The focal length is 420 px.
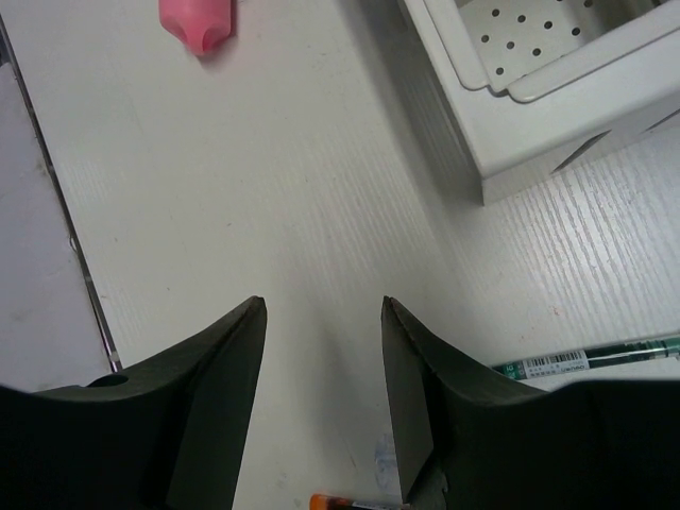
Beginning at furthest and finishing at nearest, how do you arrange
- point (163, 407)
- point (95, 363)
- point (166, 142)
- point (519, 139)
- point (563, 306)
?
point (95, 363) > point (166, 142) > point (563, 306) > point (519, 139) > point (163, 407)

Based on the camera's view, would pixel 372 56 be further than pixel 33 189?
No

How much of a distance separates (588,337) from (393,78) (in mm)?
176

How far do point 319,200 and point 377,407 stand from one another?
132 millimetres

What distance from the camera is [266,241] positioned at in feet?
0.893

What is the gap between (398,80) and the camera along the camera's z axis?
0.238 meters

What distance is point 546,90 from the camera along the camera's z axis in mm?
98

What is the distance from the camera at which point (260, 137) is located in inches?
10.60

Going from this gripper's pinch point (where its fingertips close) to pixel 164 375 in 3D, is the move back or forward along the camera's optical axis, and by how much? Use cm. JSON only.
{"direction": "back", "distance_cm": 7.1}

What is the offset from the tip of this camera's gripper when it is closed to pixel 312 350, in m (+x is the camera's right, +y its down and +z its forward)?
(-0.011, 0.040, 0.115)

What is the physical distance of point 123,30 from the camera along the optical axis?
303mm

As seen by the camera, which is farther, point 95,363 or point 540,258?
point 95,363

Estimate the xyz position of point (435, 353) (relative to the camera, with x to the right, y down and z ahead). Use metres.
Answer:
(0.021, 0.021, 0.094)

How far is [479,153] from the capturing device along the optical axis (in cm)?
10.4

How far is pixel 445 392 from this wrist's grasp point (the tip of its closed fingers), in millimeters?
85

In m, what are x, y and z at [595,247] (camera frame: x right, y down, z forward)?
(0.129, -0.007, 0.209)

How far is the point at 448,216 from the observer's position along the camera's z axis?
0.762ft

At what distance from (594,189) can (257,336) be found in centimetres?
18.1

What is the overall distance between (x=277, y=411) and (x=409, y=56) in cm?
23.4

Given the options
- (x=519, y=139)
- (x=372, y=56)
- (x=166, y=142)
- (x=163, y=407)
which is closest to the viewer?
(x=163, y=407)

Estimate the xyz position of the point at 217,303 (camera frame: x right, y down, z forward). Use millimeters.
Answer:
(-85, 29, 287)

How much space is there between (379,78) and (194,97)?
131 millimetres

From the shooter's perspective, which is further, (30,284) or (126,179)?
(30,284)

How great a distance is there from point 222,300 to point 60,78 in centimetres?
22.6

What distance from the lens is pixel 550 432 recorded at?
3.8 cm

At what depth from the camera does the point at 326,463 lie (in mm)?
266

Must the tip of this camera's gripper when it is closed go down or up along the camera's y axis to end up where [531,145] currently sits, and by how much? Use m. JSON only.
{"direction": "up", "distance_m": 0.045}
